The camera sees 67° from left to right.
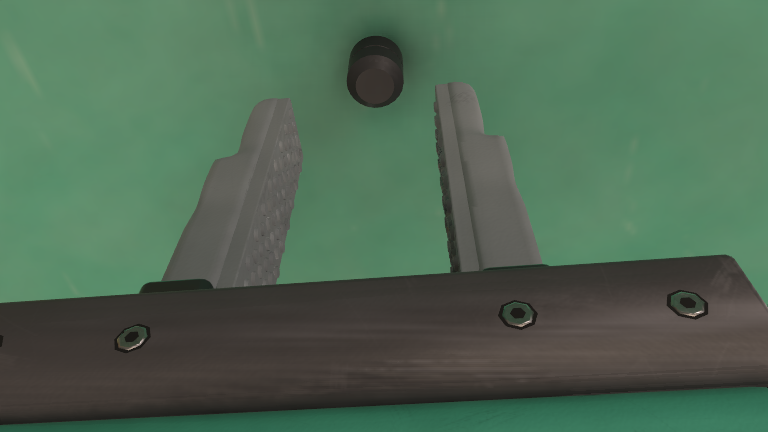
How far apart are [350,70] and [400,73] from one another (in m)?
0.016

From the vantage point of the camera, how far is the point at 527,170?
22.1cm

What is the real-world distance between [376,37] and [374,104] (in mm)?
23

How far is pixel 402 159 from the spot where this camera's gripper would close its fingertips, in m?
0.057

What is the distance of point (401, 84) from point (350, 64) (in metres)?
0.017

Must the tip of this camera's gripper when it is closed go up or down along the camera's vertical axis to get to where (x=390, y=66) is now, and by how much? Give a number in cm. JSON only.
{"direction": "up", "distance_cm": 1.9}

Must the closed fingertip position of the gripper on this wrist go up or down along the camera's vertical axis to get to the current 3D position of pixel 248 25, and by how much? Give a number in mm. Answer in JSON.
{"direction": "up", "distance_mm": 35}

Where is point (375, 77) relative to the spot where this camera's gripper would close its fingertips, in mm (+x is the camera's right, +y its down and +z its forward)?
(2, -16, 15)

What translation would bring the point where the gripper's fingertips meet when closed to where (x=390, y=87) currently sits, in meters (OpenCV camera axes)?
(0.007, -0.014, 0.017)

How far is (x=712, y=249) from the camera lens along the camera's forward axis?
245 millimetres

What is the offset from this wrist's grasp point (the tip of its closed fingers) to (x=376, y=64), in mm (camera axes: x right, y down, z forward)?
(3, -20, 13)

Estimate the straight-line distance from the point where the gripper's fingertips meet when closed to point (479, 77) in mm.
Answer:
55

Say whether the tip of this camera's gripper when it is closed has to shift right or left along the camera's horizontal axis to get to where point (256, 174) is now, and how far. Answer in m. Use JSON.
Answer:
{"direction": "left", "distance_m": 0.024}

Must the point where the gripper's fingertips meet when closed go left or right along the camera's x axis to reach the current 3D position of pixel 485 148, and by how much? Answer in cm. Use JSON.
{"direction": "right", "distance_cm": 2.7}

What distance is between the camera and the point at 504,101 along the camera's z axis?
0.665 feet

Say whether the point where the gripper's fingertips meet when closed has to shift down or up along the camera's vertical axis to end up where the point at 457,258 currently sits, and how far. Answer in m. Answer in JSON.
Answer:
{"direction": "down", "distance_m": 0.034}

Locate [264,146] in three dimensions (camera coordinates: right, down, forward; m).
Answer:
(-0.029, -0.017, 0.138)

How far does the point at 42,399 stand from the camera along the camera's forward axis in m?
0.070

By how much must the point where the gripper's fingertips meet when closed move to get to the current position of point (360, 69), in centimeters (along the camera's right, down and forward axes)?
(-0.2, -1.8, 1.4)

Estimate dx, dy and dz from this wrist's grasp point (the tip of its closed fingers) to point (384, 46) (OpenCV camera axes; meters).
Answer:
(0.005, -0.027, 0.019)
